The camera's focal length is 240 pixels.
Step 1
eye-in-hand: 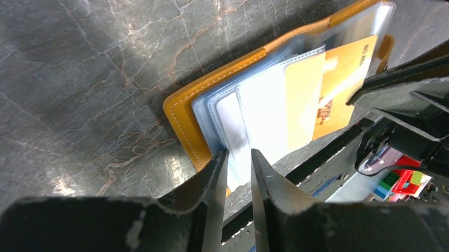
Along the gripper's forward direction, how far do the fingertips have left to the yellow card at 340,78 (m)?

0.033 m

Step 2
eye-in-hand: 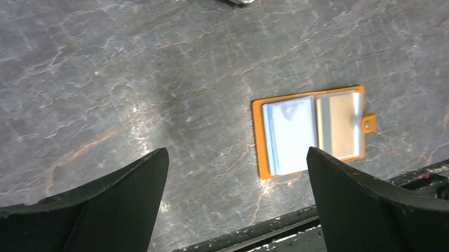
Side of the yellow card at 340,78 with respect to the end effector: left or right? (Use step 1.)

right

